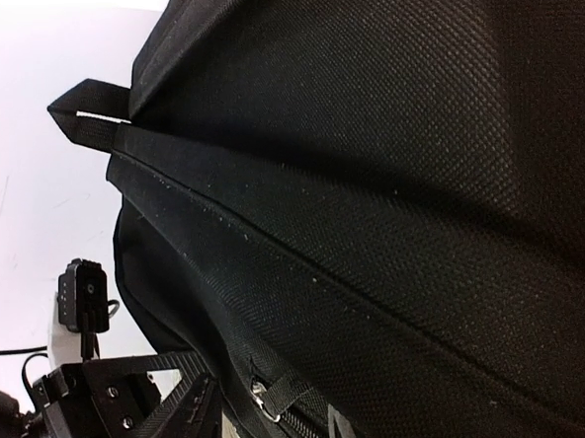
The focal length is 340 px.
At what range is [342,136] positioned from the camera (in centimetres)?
7.9

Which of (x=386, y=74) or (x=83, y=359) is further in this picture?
(x=83, y=359)

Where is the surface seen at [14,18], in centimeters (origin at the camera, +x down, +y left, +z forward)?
(-36.3, 49.7, 39.1)

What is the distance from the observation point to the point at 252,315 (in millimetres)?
92

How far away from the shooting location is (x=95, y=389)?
0.164 m

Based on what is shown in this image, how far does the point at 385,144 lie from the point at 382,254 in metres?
0.023

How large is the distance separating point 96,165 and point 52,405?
1.426 feet

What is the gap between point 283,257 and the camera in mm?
84

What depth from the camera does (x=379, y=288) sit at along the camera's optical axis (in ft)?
0.210

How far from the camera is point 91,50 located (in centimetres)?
47.9

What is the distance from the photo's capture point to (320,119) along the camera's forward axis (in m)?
0.085

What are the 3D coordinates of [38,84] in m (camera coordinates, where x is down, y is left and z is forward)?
(-0.227, 0.426, 0.429)

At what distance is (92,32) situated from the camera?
47.8 cm

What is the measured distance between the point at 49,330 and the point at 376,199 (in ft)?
0.796

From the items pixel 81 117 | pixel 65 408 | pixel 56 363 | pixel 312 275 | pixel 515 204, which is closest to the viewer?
pixel 515 204

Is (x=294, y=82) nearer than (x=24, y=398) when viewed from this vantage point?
Yes

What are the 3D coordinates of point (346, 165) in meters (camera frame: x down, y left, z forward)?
(-0.013, -0.013, 0.079)

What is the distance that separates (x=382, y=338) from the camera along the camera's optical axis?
0.062 metres

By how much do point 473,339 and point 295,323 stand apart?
4.2 centimetres

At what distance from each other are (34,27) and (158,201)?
58.7 cm

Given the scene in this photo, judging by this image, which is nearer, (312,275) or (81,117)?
(312,275)

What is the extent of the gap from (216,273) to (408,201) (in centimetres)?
6.6

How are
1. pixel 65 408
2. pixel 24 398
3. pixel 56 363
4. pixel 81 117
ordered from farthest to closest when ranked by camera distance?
pixel 24 398, pixel 81 117, pixel 56 363, pixel 65 408
